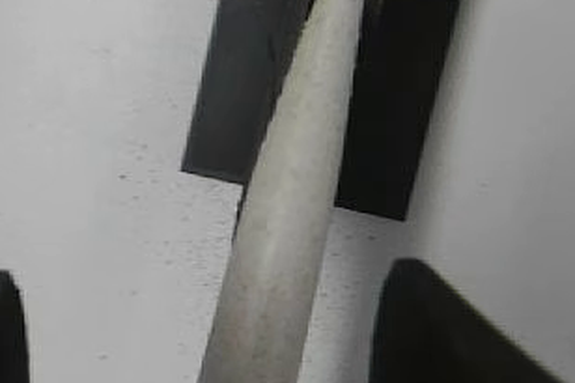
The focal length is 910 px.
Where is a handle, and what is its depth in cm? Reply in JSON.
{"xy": [271, 279], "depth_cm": 17.0}
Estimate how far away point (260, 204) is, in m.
0.172
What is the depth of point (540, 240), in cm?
30.3
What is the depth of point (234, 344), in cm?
16.9
